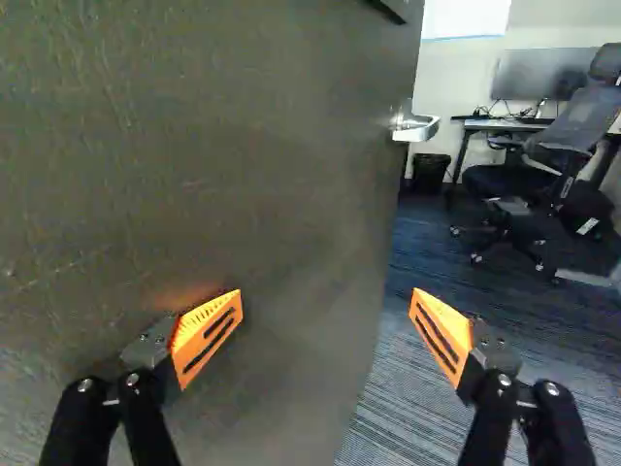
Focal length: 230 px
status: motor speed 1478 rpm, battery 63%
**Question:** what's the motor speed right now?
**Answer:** the motor speed is 1478 rpm.

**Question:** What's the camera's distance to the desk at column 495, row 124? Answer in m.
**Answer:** 1.90 metres

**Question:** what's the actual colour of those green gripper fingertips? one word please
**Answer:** orange

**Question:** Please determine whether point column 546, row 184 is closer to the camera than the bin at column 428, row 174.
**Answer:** yes

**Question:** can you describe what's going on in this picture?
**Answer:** a gripper with two orange fingers is up close to a dark open door with a silver handle. past the door there's an office with a desk, a monitor, a black rolling chair and a small bin on a dark carpet.

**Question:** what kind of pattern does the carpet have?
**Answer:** thin streaky lines

